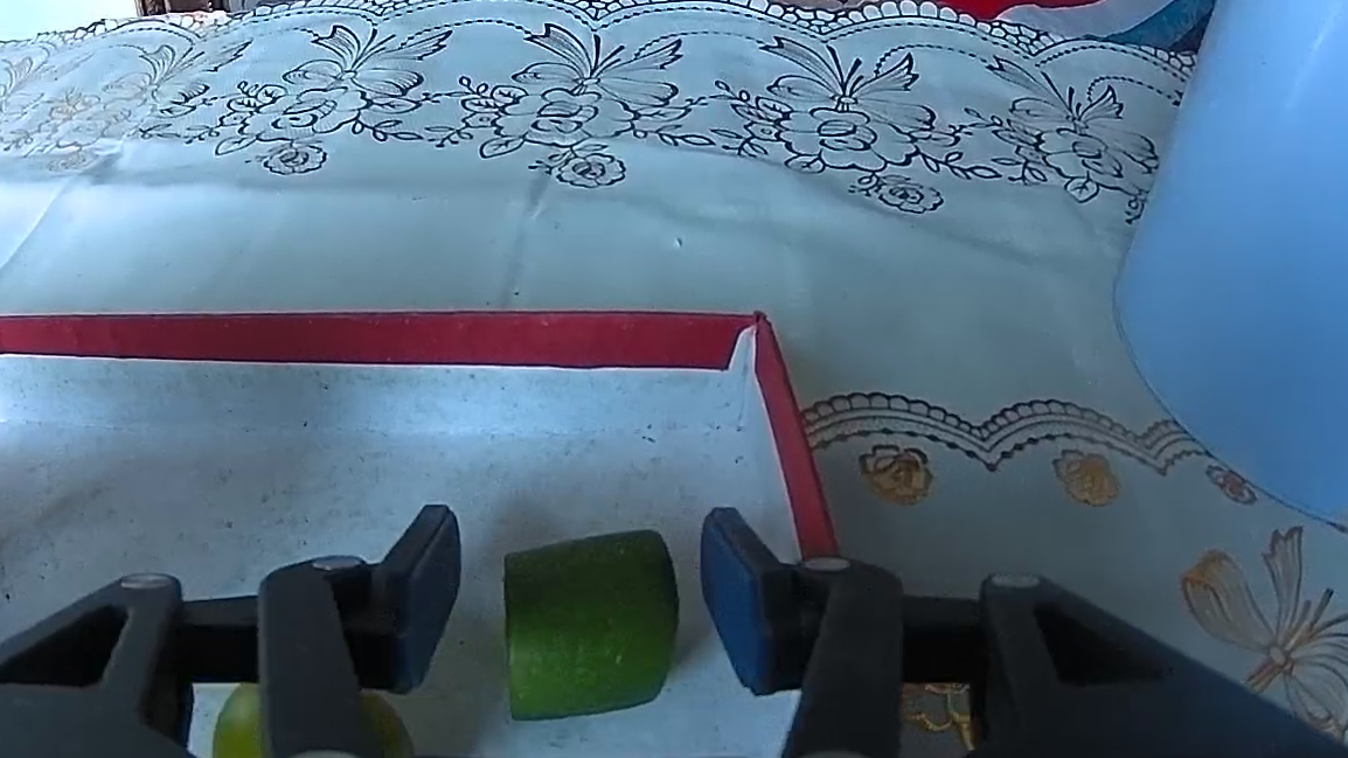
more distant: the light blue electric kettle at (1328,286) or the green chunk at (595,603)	The light blue electric kettle
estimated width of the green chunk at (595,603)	2.6 cm
